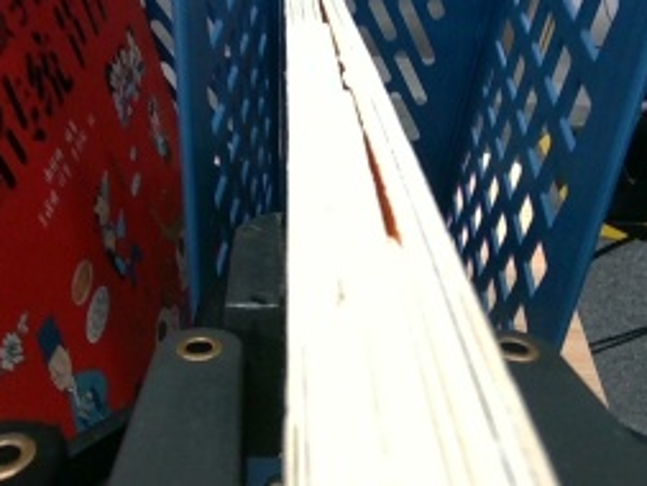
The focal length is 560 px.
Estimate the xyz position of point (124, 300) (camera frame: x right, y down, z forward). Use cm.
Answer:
(-6.0, 1.7, 16.3)

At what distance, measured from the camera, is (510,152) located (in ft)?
0.566

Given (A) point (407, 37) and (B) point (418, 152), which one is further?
(B) point (418, 152)

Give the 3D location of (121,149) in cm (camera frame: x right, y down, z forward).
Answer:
(-6.3, -2.9, 16.6)

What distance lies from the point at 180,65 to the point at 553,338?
0.098m

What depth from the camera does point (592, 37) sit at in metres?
0.121

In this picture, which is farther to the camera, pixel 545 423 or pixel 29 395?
pixel 29 395

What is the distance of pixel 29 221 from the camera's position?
11.6cm

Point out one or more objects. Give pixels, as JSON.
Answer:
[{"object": "thin book", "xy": [351, 303]}]

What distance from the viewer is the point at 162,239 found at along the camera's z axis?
0.198 metres

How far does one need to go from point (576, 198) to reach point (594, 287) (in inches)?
41.40

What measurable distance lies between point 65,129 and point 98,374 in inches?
2.54

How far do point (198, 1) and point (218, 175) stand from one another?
0.130ft

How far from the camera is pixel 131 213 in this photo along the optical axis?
0.172 metres

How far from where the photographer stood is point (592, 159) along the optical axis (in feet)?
0.379

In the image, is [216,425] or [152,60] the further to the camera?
[152,60]

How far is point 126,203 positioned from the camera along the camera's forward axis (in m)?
0.168

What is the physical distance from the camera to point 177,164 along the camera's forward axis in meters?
0.221
